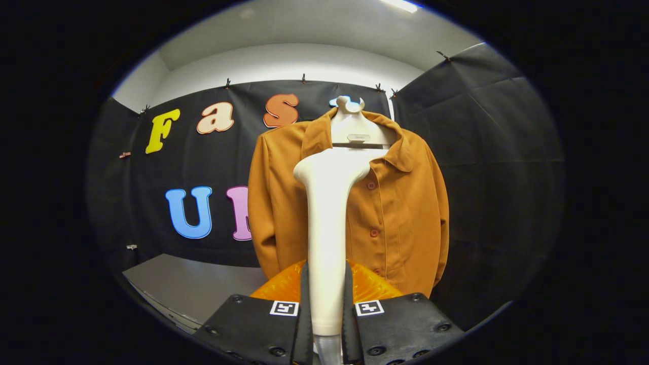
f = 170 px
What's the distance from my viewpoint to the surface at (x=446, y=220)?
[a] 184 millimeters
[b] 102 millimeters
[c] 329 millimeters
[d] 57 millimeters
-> c
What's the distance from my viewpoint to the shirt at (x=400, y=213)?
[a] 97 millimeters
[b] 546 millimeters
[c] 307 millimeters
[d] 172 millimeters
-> c
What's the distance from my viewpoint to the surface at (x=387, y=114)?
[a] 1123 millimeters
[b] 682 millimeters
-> a
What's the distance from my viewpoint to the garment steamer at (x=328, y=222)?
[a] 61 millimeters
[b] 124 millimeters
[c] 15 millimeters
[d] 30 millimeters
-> b
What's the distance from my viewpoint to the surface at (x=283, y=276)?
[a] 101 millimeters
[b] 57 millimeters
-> a
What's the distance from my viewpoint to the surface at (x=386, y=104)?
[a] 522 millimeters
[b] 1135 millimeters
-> b
